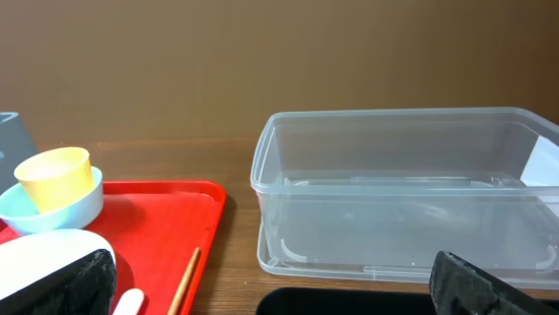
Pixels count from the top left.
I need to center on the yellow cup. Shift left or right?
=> left
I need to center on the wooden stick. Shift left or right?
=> left
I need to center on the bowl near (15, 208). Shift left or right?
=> left
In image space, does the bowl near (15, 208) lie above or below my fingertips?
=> above
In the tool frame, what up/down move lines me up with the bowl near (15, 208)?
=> down 0.161 m
